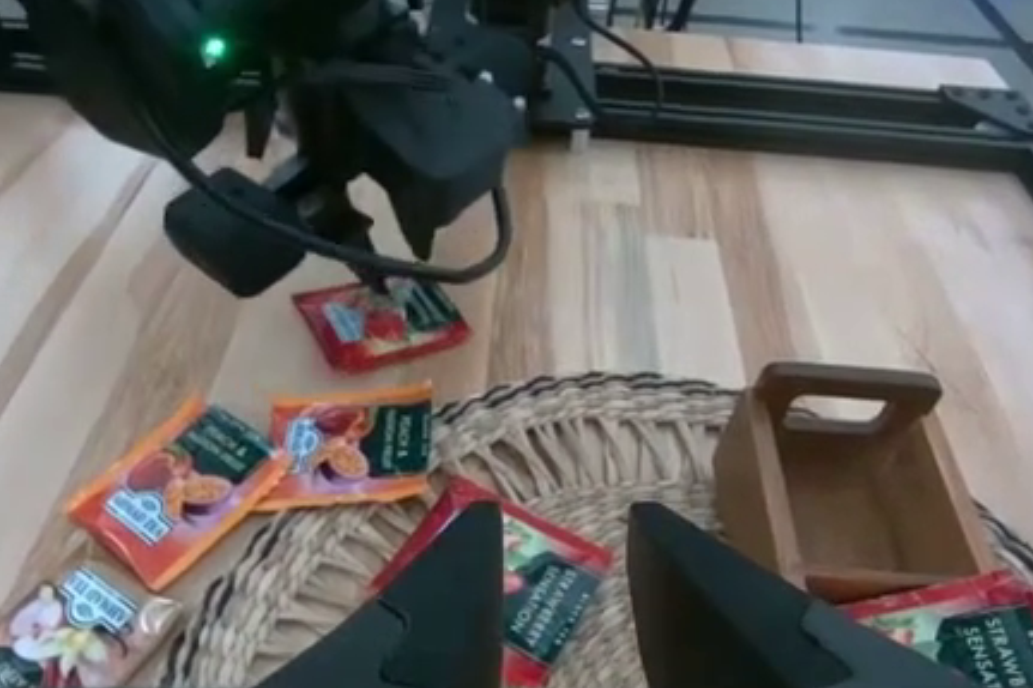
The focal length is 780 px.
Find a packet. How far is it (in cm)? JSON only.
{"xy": [204, 468], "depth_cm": 33.5}
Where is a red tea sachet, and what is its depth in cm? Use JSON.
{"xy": [375, 329], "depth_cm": 39.4}
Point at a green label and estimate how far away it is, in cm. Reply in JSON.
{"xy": [396, 444], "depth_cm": 34.4}
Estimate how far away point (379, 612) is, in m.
0.072
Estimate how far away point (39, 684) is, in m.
0.273
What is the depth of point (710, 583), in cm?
7.8
